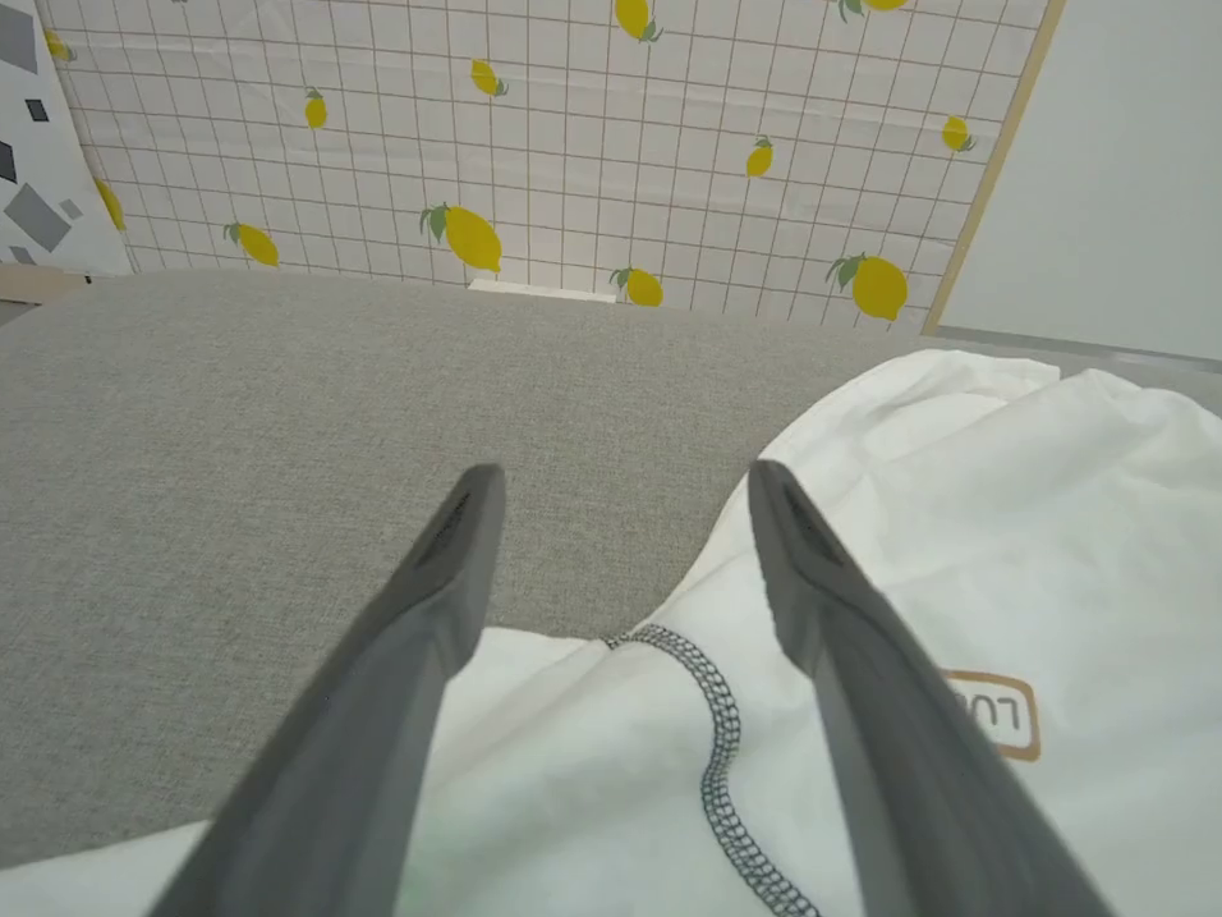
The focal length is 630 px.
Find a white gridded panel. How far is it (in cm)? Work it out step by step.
Position in the image: (557, 128)
Opposite edges: (90, 164), (992, 164)
Size in pixels = 992 - 90 = 902 px
True size: about 127.0 cm
Depth = focal length * true size / size in pixels = 630 * 127.0 / 902 = 88.7 cm
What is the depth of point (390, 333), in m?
0.362
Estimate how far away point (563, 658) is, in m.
0.191
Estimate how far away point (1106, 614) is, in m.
0.212
